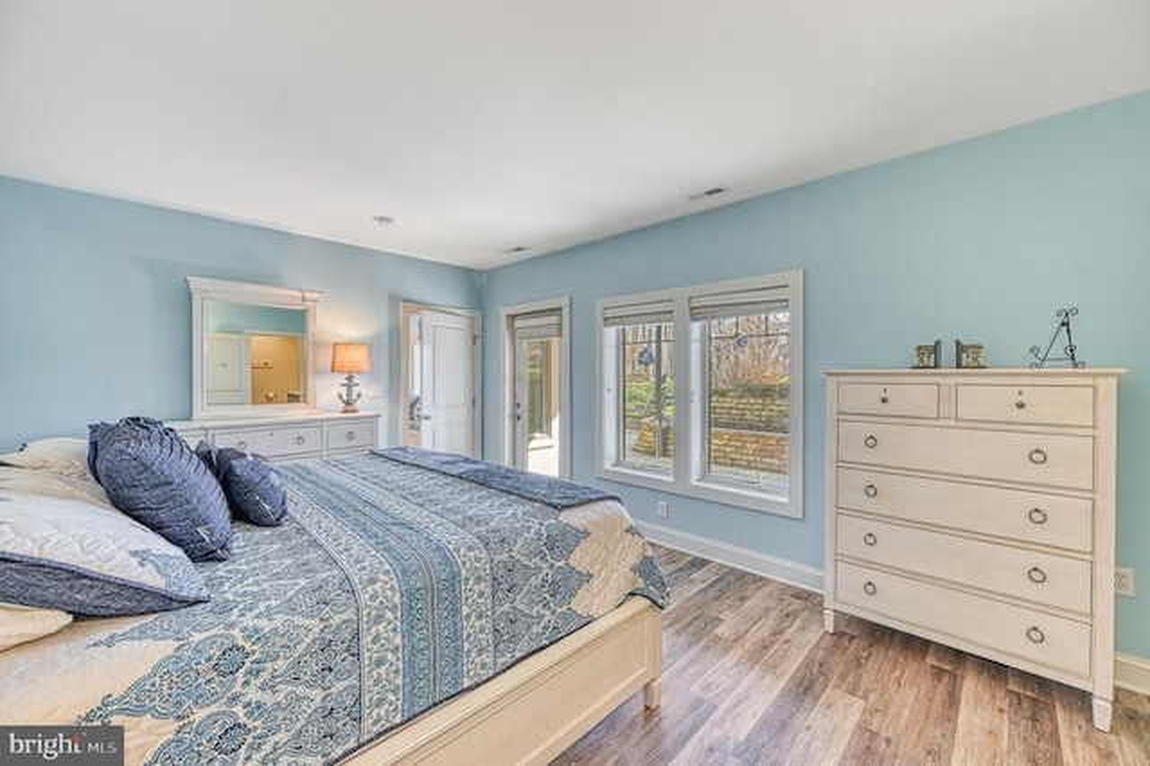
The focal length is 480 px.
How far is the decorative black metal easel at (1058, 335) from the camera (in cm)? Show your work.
Opposite edges: (1071, 306), (1071, 368)
True size ≈ 27.6 cm
Apparent size = 368 − 306 = 62 px
Distance = focal length × true size / apparent size = 480 × 27.6 / 62 = 213.7 cm
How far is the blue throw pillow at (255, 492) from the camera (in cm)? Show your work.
Opposite edges: (236, 448), (270, 527)
True size ≈ 29.3 cm
Apparent size = √((270 − 236)² + (527 − 448)²) = 86 px
Distance = focal length × true size / apparent size = 480 × 29.3 / 86 = 163.5 cm
